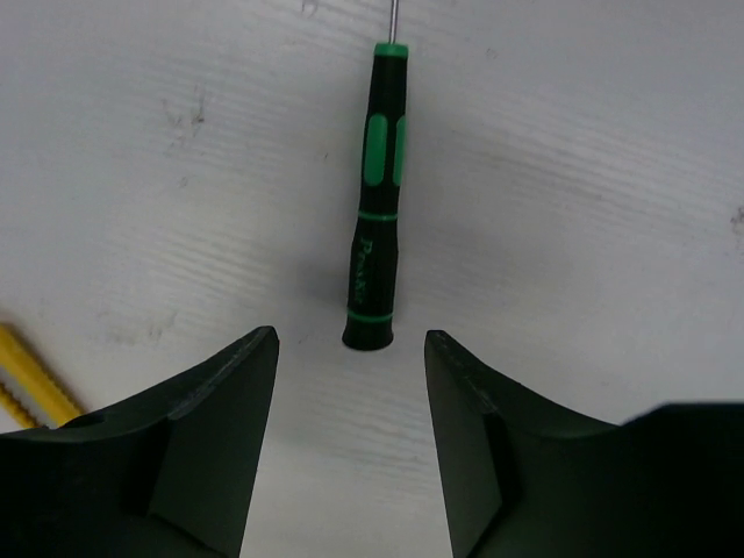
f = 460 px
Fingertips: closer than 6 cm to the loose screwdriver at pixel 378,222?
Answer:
Yes
